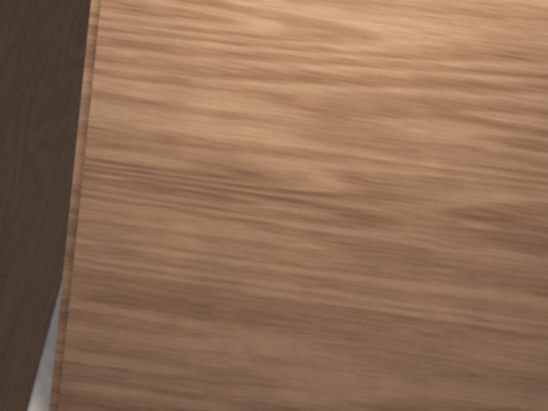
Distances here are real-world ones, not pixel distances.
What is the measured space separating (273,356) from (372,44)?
0.28m

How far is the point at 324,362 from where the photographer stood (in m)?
1.86

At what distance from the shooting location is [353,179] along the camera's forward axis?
1778mm

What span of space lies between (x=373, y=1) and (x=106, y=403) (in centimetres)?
41.0

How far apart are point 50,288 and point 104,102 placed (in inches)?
64.63

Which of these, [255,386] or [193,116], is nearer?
[193,116]

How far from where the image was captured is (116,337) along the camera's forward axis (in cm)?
186.0

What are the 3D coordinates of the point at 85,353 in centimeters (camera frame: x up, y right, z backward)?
(-11.6, -14.8, -186.9)

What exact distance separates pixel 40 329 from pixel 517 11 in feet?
5.54

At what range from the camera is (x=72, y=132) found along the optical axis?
378.4 cm

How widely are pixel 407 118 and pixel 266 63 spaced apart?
0.365 feet

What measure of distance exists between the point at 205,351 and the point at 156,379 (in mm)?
49

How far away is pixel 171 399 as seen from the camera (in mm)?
1886

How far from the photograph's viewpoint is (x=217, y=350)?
1860mm

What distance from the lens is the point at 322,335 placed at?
1.85m

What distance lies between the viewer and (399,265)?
5.944 ft

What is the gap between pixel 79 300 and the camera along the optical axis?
1.85 m

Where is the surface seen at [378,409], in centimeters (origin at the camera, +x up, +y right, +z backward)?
(-16.1, 8.3, -187.8)

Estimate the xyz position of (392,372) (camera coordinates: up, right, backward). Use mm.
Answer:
(-130, 92, -1860)
